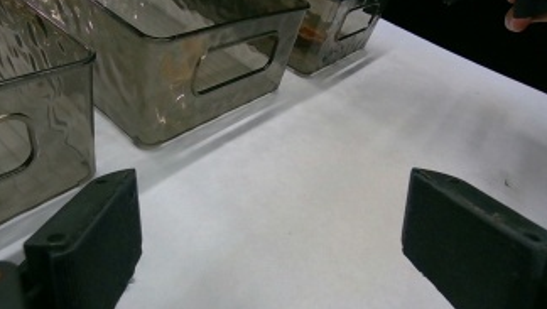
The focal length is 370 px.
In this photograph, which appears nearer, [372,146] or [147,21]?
[372,146]

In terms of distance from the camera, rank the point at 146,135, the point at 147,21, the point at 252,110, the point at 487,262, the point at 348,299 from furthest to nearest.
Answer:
the point at 147,21 > the point at 252,110 > the point at 146,135 > the point at 348,299 > the point at 487,262

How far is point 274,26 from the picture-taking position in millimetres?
259

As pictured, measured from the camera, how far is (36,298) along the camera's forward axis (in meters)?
0.061

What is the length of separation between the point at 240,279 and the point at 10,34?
0.188 m

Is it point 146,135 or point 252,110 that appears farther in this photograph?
point 252,110

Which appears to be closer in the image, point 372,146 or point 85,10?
point 85,10

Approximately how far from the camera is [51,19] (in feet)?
0.553

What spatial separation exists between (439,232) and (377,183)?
18.9cm

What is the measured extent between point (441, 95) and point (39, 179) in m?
0.401

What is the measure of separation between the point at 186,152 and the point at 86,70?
0.095m

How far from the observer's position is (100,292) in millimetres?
74

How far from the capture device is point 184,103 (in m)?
0.228

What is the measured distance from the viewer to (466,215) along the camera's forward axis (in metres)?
0.081

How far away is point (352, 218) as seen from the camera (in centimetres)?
23.7

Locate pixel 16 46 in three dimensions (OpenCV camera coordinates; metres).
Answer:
(-0.149, -0.063, 0.200)

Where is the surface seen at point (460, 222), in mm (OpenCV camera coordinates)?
(40, 15, 82)

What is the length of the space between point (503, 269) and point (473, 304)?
0.012m

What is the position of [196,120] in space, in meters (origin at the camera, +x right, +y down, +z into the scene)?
(-0.054, -0.023, 0.252)

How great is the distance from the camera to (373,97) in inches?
14.76

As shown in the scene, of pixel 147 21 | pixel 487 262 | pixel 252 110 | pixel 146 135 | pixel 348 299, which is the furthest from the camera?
pixel 147 21

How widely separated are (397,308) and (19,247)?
0.191m

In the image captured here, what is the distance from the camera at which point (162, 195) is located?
0.206m
